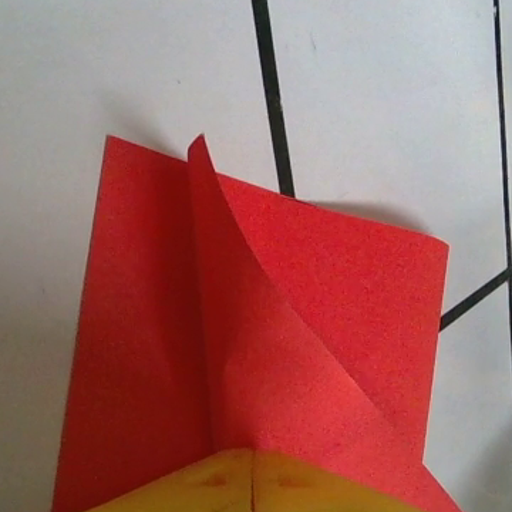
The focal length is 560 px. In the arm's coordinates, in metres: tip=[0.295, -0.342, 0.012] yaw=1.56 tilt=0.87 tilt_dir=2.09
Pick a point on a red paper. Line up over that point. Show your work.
Red paper: at (262, 320)
Spot straight below the gripper: (228, 473)
Error right in the picture: about 0.000 m
Error up in the picture: about 0.027 m
Picture right, in the arm's axes = (cos(yaw), sin(yaw)) = (cos(1.56), sin(1.56)) = (0.011, 1.000)
Picture up, in the arm's axes = (-sin(yaw), cos(yaw)) = (-1.000, 0.011)
Move = error right * picture right + error up * picture up = 0.000 * (0.011, 1.000) + 0.027 * (-1.000, 0.011) = (-0.027, 0.000) m
Goal = tip + move = (0.295, -0.342) + (-0.027, 0.000) = (0.268, -0.342) m
Length of the move = sqrt((-0.027)^2 + 0.000^2) = 0.027 m
Lined up before the move (within 0.02 m)? 0.027 >= 0.02, so no
